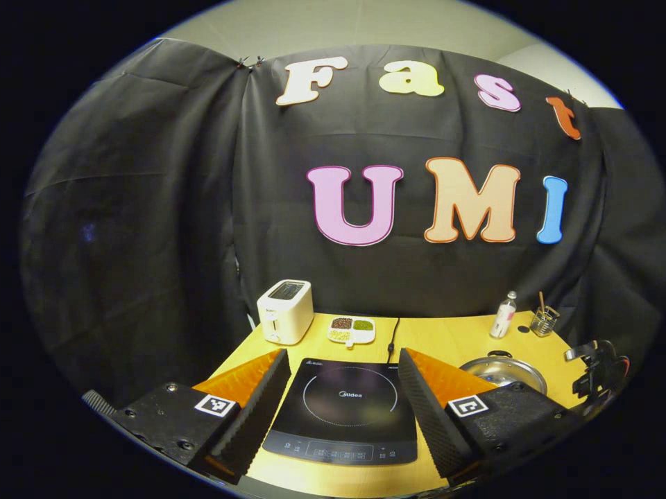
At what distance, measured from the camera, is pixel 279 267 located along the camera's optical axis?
81.0 cm

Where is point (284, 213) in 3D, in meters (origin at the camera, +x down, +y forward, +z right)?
(-0.142, 0.756, -0.172)

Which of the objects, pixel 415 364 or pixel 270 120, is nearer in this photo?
pixel 415 364

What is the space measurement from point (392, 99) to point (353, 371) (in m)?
0.902

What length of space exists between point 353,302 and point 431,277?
290mm

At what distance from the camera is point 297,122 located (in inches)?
25.82

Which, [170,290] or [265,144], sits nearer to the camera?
[170,290]

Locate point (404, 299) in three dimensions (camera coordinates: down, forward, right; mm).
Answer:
(198, 724, 246)

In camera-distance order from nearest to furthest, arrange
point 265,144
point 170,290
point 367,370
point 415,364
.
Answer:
point 415,364 < point 367,370 < point 170,290 < point 265,144

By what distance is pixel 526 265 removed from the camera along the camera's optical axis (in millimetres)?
582

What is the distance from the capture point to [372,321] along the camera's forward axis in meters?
0.727

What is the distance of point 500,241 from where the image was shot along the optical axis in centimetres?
58.4

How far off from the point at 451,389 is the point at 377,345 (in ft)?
1.950

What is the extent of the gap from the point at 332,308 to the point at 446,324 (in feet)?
1.402

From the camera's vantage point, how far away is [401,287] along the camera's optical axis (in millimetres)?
714

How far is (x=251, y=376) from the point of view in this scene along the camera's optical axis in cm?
9.8

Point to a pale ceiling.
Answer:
[345,24]

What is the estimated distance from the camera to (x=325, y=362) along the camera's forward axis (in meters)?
0.480
